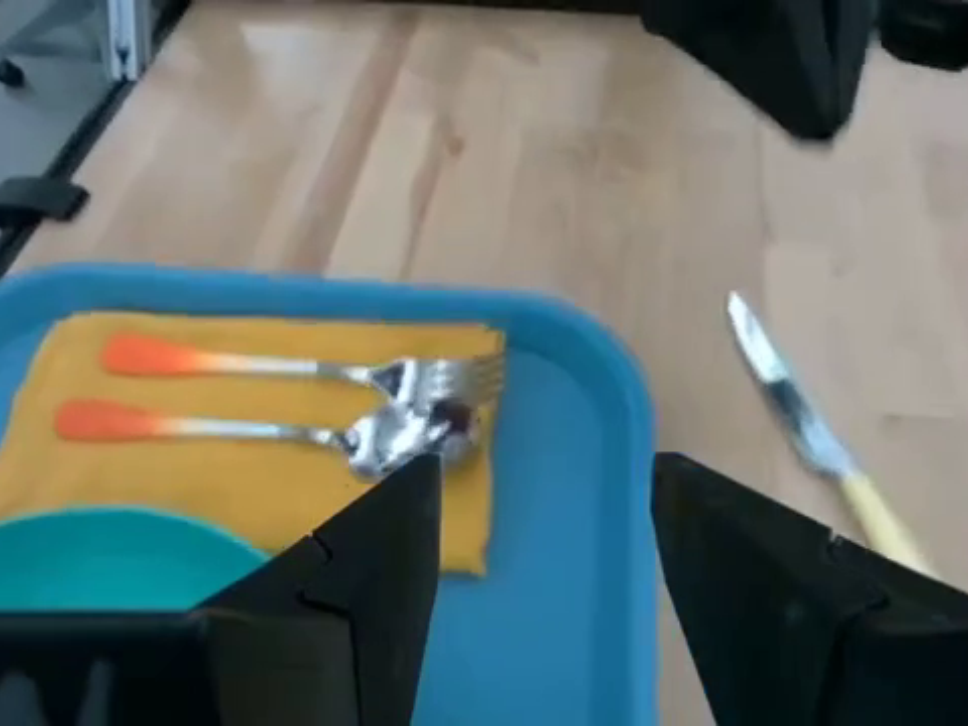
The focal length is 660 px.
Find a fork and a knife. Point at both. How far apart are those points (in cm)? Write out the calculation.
Fork: pixel (418, 382), depth: about 29.9 cm
Knife: pixel (821, 450), depth: about 28.8 cm
Gap in the image plane: about 18.2 cm
Depth gap = 29.9 - 28.8 = 1.1 cm
Straight-line distance = sqrt(gap in the image plane^2 + depth gap^2) = sqrt(18.2^2 + 1.1^2) = 18.2 cm
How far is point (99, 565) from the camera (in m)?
0.258
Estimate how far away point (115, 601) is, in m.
0.258
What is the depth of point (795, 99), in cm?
16.0
